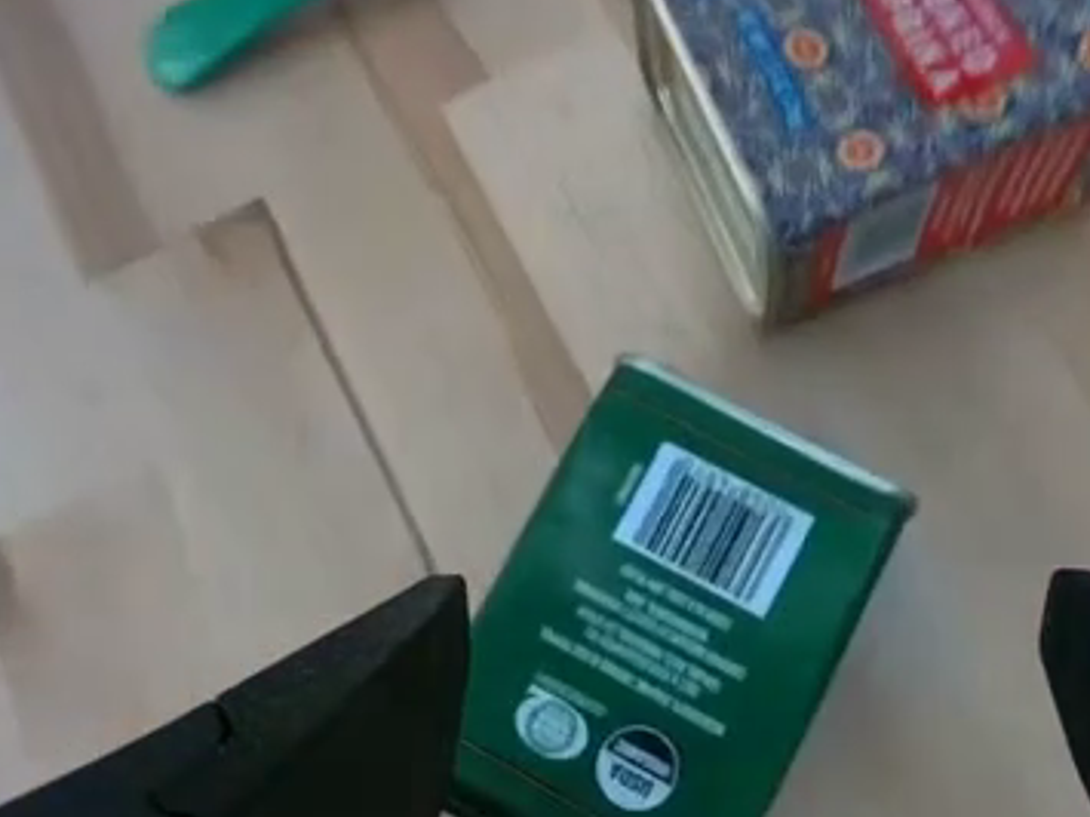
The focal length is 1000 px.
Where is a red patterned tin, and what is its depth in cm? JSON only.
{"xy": [904, 75], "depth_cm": 17.4}
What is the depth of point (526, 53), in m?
0.23
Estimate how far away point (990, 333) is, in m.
0.21
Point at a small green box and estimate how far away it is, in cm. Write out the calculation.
Position in the image: (673, 649)
Edge pixels: (497, 572), (808, 727)
Apparent size = √((808 − 497)² + (727 − 572)²) = 347 px
True size ≈ 5.9 cm
Distance = focal length × true size / apparent size = 1000 × 5.9 / 347 = 17.0 cm
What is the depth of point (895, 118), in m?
0.17
